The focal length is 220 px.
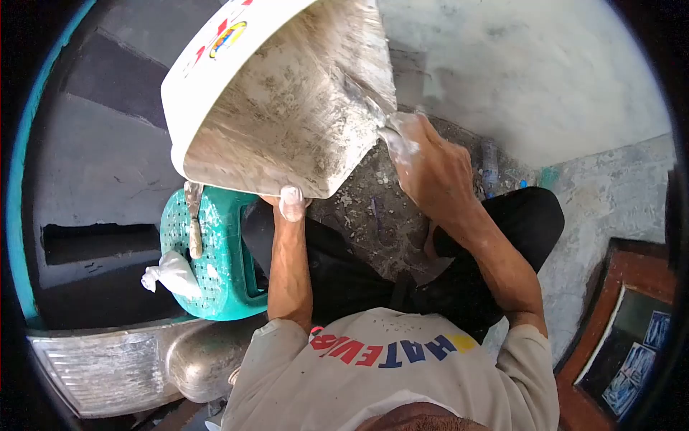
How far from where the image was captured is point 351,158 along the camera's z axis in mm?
305

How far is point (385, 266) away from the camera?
801 mm

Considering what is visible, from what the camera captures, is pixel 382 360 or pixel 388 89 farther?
pixel 382 360

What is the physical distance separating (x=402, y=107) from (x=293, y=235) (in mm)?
722

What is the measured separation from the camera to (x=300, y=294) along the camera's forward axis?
360 millimetres

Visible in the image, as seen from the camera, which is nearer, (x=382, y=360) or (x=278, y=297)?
(x=382, y=360)

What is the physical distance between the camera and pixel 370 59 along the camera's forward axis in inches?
6.93

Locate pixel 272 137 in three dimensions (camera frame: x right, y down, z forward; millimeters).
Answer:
(-113, -128, 311)

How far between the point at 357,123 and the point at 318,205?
0.55 metres

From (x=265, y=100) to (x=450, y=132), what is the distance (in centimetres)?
75.0

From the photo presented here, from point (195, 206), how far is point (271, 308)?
0.865ft

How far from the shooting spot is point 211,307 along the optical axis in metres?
0.40

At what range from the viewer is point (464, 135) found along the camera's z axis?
2.442ft

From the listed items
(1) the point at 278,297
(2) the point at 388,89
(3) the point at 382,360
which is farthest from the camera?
(1) the point at 278,297

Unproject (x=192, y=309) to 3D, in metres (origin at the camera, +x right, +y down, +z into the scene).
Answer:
(-0.374, 0.216, 0.408)

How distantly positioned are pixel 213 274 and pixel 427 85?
789 mm

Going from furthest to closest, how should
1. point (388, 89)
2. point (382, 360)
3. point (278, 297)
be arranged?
point (278, 297) > point (382, 360) > point (388, 89)

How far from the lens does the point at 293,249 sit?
1.089ft

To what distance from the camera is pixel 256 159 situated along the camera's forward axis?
19.7 cm

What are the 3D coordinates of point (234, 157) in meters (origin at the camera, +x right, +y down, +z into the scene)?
(-0.093, -0.053, 0.163)

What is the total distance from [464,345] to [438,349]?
4.1 centimetres

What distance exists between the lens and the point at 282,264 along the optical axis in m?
0.33
